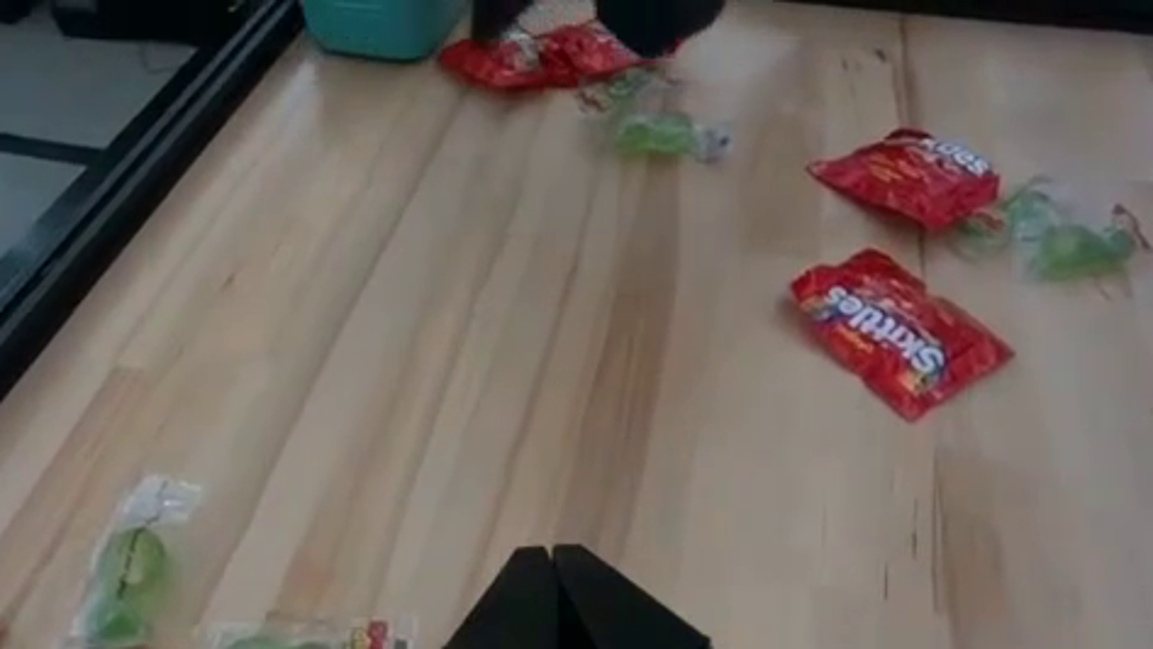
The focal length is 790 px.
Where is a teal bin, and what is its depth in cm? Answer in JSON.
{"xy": [408, 37], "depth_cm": 48.3}
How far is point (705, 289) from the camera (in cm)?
37.0
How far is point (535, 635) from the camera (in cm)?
7.7
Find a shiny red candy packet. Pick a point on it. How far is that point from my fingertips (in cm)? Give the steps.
Where the fingertips would meet: pixel (539, 584), depth ~ 11.0 cm
Shiny red candy packet: pixel (903, 337), depth ~ 33.5 cm
Ahead = object depth - fingertip depth = 33.5 - 11.0 = 22.5 cm
Right of the fingertips ~ 17.7 cm
Down from the fingertips ~ -6.5 cm
Total distance = sqrt(ahead**2 + right**2 + down**2) = sqrt(22.5**2 + 17.7**2 + (-6.5)**2) = 29.4 cm
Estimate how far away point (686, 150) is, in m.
0.434
